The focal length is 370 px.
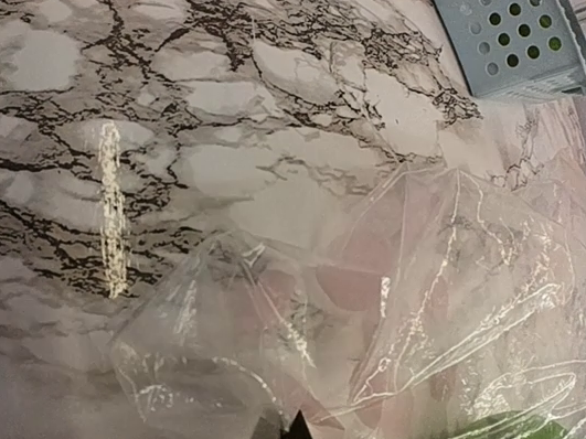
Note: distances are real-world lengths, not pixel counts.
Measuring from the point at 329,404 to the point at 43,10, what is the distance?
161 mm

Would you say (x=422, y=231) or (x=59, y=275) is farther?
(x=422, y=231)

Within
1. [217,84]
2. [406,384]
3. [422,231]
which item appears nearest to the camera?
[217,84]

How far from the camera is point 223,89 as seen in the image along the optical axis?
0.378ft

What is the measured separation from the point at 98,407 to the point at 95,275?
3.5 centimetres

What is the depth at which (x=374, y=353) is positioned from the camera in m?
0.14

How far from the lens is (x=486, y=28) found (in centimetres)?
19.8

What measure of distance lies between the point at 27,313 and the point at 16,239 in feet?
0.06

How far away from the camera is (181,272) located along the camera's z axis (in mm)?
99

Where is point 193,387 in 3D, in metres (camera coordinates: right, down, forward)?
(-0.027, 0.047, 0.094)

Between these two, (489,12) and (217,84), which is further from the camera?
(489,12)

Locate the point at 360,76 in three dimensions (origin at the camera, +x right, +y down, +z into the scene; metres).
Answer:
(0.030, -0.064, 0.157)

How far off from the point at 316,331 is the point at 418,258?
0.07m

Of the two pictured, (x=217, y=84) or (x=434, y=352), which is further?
(x=434, y=352)

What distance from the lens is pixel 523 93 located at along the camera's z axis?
226 millimetres

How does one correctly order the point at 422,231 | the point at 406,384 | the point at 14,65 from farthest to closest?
the point at 422,231 → the point at 406,384 → the point at 14,65

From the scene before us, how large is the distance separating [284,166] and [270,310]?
0.05m

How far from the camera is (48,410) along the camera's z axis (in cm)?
7.1

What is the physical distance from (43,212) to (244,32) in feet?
0.30

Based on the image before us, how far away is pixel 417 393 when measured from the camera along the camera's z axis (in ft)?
0.51

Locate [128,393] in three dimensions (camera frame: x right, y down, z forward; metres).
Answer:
(-0.043, 0.046, 0.084)

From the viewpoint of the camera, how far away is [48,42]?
0.08 m

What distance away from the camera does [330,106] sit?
14.3 centimetres
